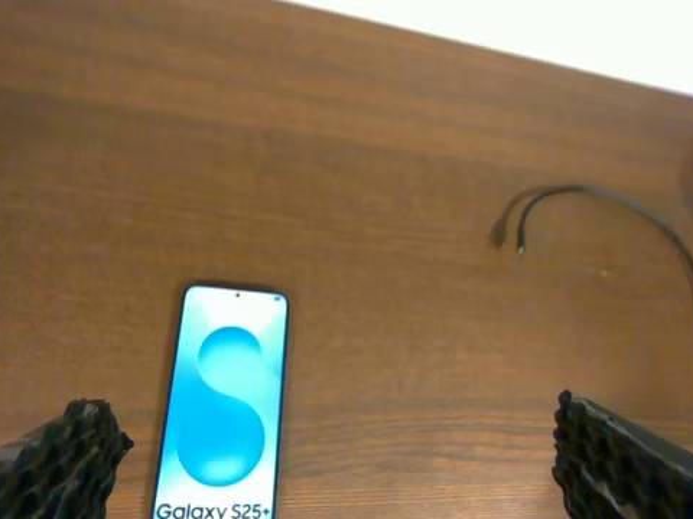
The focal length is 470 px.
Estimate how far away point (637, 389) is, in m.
0.42
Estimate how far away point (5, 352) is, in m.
0.29
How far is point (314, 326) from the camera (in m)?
0.36
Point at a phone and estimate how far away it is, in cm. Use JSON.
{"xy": [220, 440], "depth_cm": 30.5}
